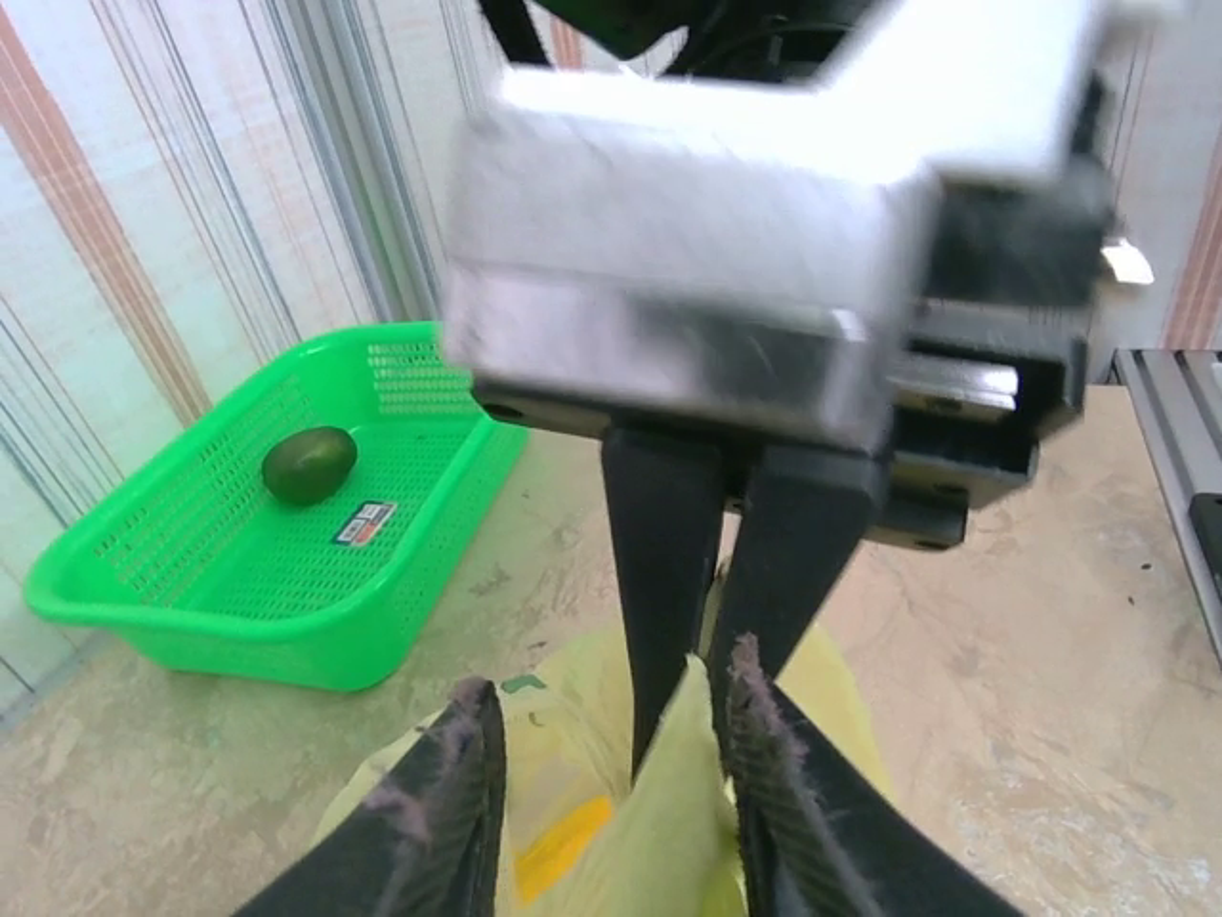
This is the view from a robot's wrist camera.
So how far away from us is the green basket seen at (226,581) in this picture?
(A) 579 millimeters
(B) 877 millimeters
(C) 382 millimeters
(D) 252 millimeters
A
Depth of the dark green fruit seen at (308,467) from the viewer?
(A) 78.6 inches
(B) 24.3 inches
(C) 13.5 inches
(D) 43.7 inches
B
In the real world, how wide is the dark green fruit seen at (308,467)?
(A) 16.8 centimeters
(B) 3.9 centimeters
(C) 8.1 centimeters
C
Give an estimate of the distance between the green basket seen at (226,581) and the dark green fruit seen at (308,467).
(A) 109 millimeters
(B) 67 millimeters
A
